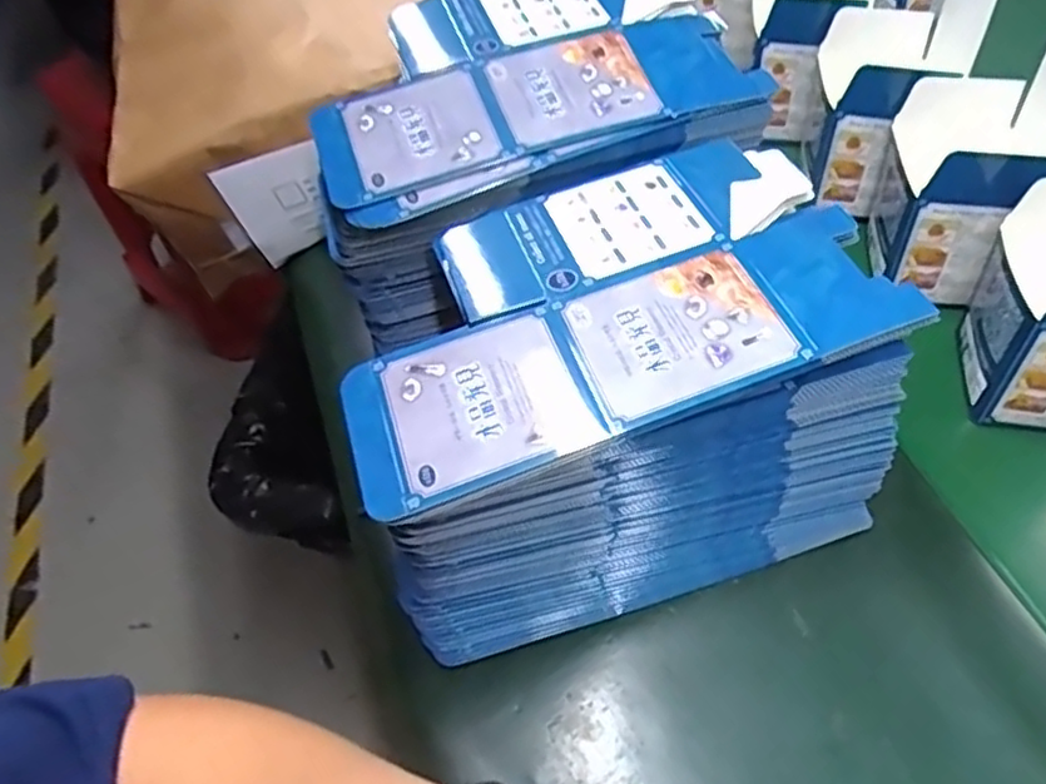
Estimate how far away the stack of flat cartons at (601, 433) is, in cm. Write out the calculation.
Edge pixels: (362, 501), (937, 310)
Physical span ≈ 31.7 cm
Apparent span = √((937 - 362)² + (501 - 310)²) = 606 px
Focal length ≈ 780 px
Depth = focal length · physical span / apparent span = 780 · 31.7 / 606 = 40.8 cm
